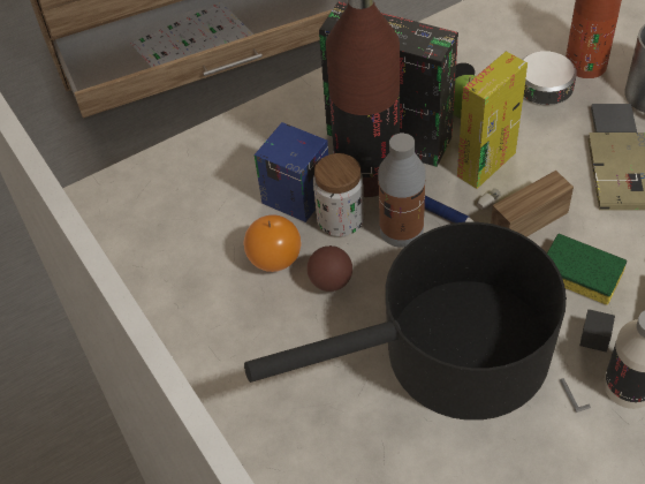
camera-to-ball at (329,269) distance - 4 ft
estimated depth of the box at (289,171) - 4 ft
camera depth of the spot at pixel (385,151) - 4 ft
point-to-point distance the spot at pixel (414,197)–the spot at pixel (196,296) - 1 ft
